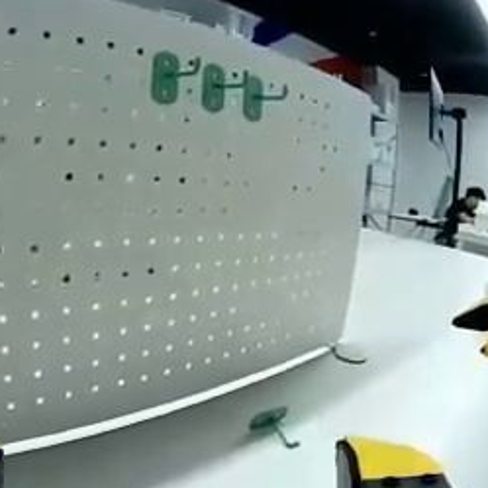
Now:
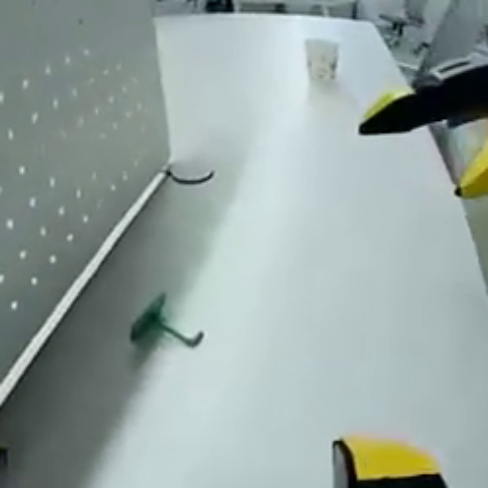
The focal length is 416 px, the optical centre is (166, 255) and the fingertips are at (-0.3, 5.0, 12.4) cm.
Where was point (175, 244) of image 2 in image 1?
[313, 390]
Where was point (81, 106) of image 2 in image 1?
[273, 270]
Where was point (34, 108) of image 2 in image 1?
[239, 255]
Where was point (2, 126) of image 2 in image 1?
[214, 256]
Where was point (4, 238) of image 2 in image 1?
[183, 324]
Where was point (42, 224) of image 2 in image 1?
[212, 332]
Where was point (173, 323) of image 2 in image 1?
[284, 429]
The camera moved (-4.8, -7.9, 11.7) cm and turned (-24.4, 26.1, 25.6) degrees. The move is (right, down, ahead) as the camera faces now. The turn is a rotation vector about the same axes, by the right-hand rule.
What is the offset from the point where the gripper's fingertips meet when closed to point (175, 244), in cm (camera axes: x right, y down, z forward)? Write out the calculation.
Match in image 1: (313, 390)
Lens distortion: too large to triangulate
Depth ≈ 38.5 cm
Right of the camera = (x - centre x) · depth / focal length = (175 - 166) · 38.5 / 416 = 0.8 cm
Down from the camera = (y - centre y) · depth / focal length = (244 - 255) · 38.5 / 416 = -1.0 cm
Offset = (right, down, depth) - fingertips = (0.8, -1.0, 38.5) - (-0.3, 5.0, 12.4) = (1.1, -6.0, 26.1) cm
Between the fingers? no
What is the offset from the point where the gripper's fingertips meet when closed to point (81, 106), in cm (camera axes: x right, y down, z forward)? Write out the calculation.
Match in image 1: (273, 270)
Lens distortion: too large to triangulate
Depth ≈ 30.6 cm
Right of the camera ≈ -6.7 cm
Down from the camera ≈ -11.6 cm
Offset = (right, down, depth) - fingertips = (-6.7, -11.6, 30.6) - (-0.3, 5.0, 12.4) = (-6.4, -16.6, 18.2) cm
Between the fingers? no
